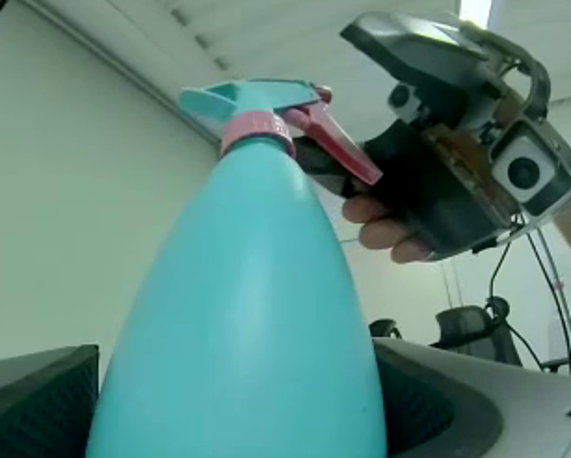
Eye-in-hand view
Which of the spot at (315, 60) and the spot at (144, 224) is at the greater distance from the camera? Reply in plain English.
The farther one is the spot at (315, 60).
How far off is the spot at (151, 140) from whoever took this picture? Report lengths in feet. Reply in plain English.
5.0 feet from the camera.
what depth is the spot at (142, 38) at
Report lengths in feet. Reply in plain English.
4.0 feet or so.
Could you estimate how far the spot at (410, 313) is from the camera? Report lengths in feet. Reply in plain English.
7.1 feet, roughly.
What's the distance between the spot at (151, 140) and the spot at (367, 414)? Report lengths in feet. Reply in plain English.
Around 5.8 feet.
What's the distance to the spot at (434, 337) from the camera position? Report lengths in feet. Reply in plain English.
The depth is 6.7 feet.
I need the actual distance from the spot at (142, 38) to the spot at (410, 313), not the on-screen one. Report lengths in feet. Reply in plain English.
8.6 feet
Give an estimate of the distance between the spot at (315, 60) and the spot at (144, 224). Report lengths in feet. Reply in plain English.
5.8 feet
